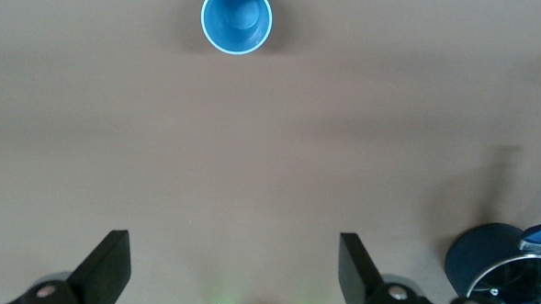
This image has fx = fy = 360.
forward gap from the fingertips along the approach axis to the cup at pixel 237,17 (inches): 13.6
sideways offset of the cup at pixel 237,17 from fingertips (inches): left 0.7
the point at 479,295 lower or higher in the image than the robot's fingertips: lower
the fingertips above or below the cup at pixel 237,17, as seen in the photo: below
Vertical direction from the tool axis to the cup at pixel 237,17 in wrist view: up
